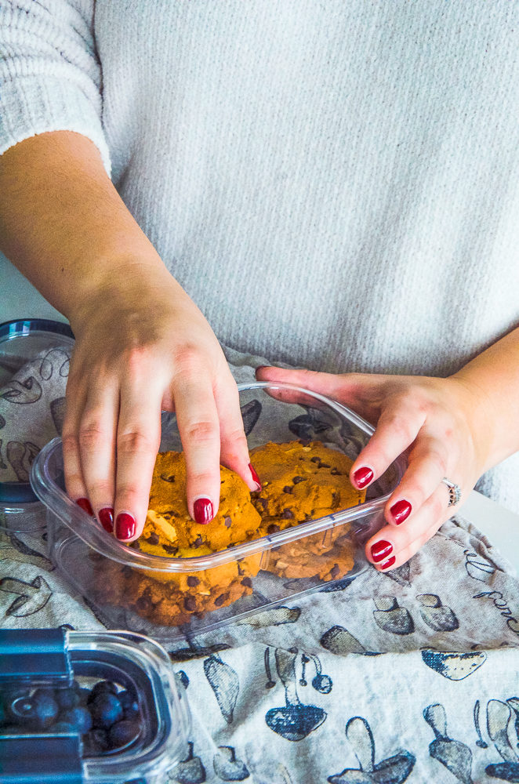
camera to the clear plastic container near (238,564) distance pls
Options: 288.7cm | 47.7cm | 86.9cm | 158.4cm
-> 47.7cm
